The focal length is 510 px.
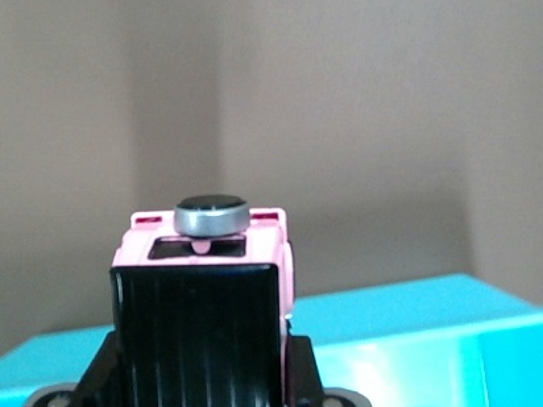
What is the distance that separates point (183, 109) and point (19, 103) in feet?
0.350

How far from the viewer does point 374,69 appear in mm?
319

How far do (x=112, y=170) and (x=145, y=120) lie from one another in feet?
0.128

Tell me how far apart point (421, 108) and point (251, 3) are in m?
0.126

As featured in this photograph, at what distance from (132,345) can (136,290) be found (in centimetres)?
1.6

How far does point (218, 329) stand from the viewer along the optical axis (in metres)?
0.135

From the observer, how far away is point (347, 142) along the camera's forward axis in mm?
325

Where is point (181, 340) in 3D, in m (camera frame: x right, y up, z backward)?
(-0.024, -0.036, -0.136)

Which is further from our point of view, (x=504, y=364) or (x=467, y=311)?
(x=504, y=364)

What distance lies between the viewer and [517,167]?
33.1 centimetres

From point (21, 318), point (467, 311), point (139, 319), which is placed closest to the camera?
point (139, 319)

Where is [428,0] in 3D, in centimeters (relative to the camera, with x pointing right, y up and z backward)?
(9.7, 12.6, -31.4)

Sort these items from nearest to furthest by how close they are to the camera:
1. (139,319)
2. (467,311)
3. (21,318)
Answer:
(139,319) < (467,311) < (21,318)

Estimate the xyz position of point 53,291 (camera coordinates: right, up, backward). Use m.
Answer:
(-0.145, -0.059, -0.335)

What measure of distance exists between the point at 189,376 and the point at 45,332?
242mm

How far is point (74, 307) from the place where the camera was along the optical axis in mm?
336

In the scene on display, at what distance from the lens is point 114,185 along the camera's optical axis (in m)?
0.325

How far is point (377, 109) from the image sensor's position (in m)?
0.323

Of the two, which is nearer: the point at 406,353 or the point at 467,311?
the point at 467,311

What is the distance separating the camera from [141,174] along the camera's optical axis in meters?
0.325

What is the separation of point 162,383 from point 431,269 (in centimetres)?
24.0

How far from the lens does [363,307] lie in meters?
0.297

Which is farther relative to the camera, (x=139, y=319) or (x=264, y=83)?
(x=264, y=83)
